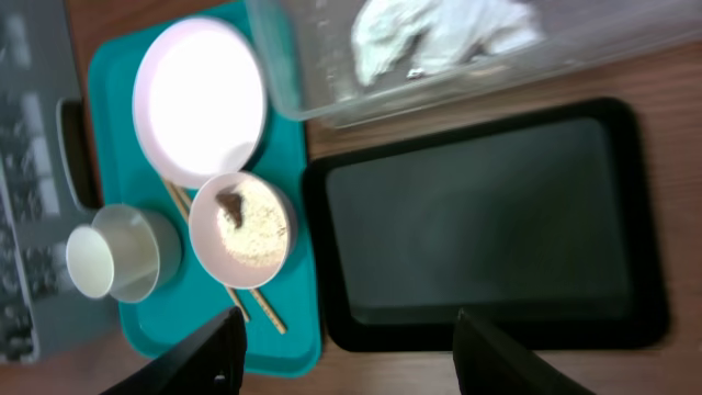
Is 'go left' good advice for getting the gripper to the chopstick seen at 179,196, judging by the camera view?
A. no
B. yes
B.
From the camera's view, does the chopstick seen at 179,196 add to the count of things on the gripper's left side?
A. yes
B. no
A.
